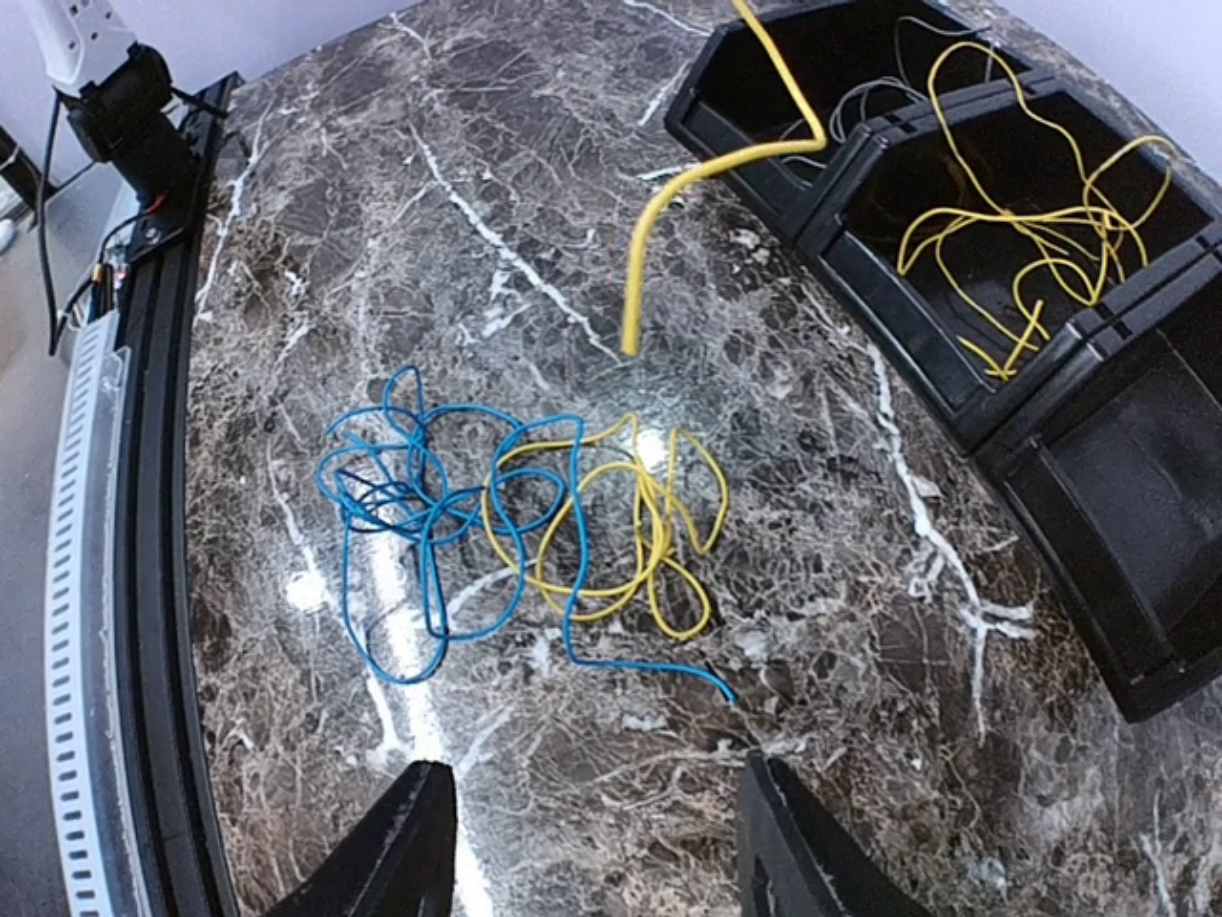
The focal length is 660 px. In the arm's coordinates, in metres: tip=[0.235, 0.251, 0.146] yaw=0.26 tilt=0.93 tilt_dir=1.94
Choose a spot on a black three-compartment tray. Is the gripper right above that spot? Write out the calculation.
Black three-compartment tray: at (1127, 480)
Where the gripper would land: (652, 780)
Gap right in the picture ≈ 0.219 m
Gap up in the picture ≈ 0.097 m
Picture right, in the arm's axes = (cos(yaw), sin(yaw)) = (cos(0.26), sin(0.26)) = (0.966, 0.257)
Picture up, in the arm's axes = (-sin(yaw), cos(yaw)) = (-0.257, 0.966)
Move = gap right × picture right + gap up × picture up = 0.219 × (0.966, 0.257) + 0.097 × (-0.257, 0.966) = (0.187, 0.150) m
Target = tip + move = (0.235, 0.251) + (0.187, 0.150) = (0.422, 0.401) m
Distance to move = √(0.187² + 0.150²) = 0.240 m
Lined up (within 0.02 m)? 0.240 ≥ 0.02, so no
